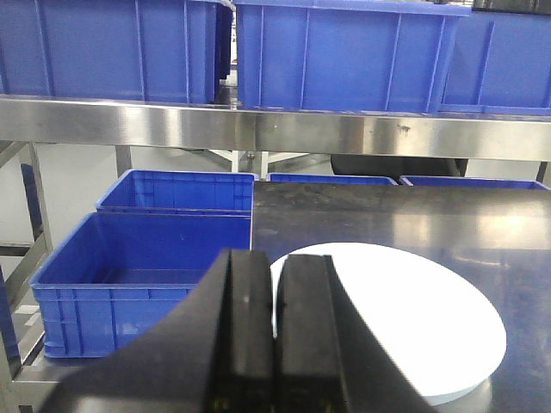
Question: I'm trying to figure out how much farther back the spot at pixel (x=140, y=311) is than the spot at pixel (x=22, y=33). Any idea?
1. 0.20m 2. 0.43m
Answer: 1

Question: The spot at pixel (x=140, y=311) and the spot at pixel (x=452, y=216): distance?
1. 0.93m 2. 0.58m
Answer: 2

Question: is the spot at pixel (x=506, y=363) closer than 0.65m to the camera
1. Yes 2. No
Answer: 1

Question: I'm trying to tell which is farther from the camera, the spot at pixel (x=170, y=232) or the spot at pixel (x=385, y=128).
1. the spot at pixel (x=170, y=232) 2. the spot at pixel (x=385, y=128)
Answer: 1

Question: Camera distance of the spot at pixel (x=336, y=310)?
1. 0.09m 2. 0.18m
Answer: 1

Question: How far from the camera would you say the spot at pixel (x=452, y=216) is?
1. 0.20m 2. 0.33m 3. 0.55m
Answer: 3

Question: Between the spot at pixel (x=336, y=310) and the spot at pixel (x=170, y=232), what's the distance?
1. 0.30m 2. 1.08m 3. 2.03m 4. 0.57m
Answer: 2

